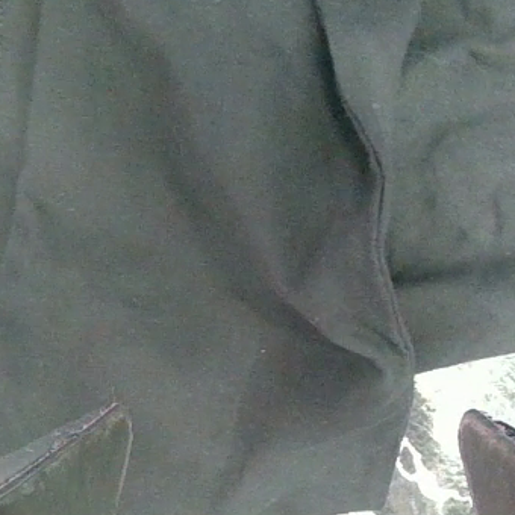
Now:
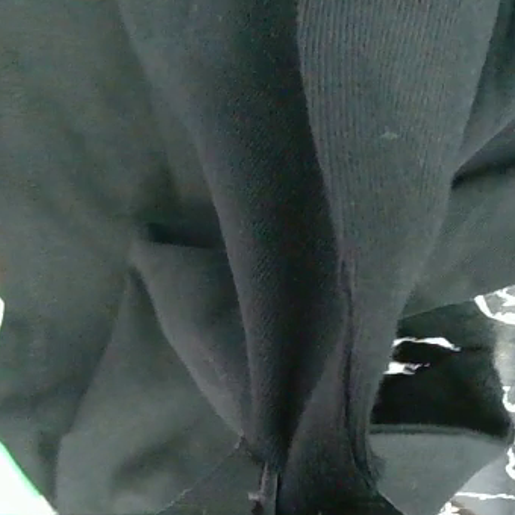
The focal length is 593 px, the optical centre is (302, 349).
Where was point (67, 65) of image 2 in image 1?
[37, 172]
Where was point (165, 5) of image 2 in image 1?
[132, 149]
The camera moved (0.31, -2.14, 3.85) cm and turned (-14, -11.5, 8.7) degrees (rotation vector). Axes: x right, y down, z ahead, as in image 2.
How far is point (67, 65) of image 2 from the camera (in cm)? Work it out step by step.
Same point in image 1: (37, 172)
Lens distortion: small
With the camera's turn undone = (37, 172) rotated by (14, 11.5, -8.7) degrees = (117, 55)
Shift in x = 117 - 67 = 50 px
Pixels from centre = 117 - 302 = -185 px
Depth = (focal length * move right - pixels from centre * move ahead) / shift = (593 * 0.31 - (-185) * 3.85) / 50 = (183.83 - (-712.25)) / 50 = 896.08 / 50 = 17.9 cm
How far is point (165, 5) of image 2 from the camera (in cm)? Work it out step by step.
Same point in image 1: (132, 149)
Lens distortion: small
With the camera's turn undone = (132, 149) rotated by (14, 11.5, -8.7) degrees = (202, 6)
Shift in x = 202 - 165 = 37 px
Pixels from centre = 202 - 302 = -100 px
Depth = (focal length * move right - pixels from centre * move ahead) / shift = (593 * 0.31 - (-100) * 3.85) / 37 = (183.83 - (-385)) / 37 = 568.83 / 37 = 15.4 cm
